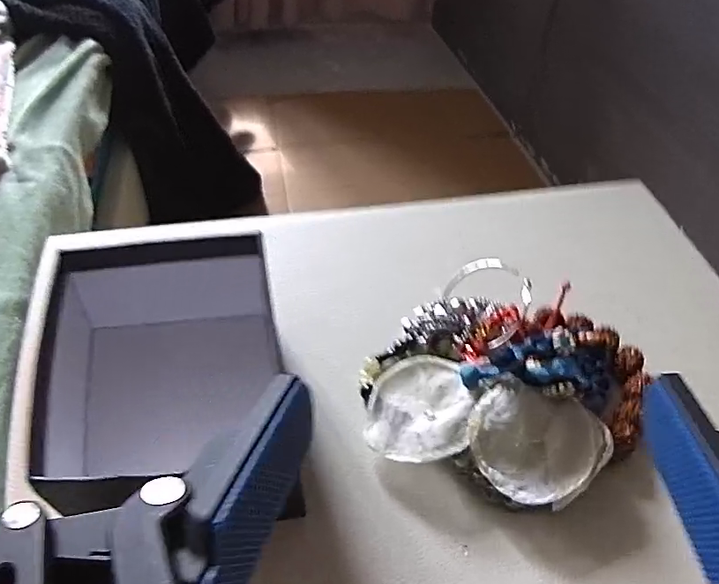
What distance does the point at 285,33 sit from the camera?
4.854ft

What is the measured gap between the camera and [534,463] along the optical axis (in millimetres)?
213

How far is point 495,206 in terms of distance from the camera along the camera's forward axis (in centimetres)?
35.1

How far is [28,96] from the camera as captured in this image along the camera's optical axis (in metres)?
0.43

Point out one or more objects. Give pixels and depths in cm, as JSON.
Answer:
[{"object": "jewelry", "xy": [506, 391], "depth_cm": 22.2}, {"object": "open black box", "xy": [162, 355], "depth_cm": 25.9}]

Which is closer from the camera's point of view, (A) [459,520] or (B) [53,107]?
(A) [459,520]

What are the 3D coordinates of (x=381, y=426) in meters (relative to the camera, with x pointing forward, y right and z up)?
(0.237, 0.008, -0.060)

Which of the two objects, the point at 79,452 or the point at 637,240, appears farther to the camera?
the point at 637,240

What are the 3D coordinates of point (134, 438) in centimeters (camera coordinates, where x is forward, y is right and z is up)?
(22.9, -10.5, -6.7)

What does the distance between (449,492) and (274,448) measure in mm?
148

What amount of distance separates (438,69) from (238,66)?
0.55 metres

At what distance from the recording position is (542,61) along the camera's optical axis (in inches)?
40.79

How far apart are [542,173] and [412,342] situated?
952mm

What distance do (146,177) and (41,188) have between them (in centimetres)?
36.9

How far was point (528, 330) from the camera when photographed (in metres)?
0.26

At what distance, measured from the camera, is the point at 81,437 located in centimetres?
21.9

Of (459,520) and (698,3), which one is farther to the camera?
(698,3)

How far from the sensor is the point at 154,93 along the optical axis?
0.63m
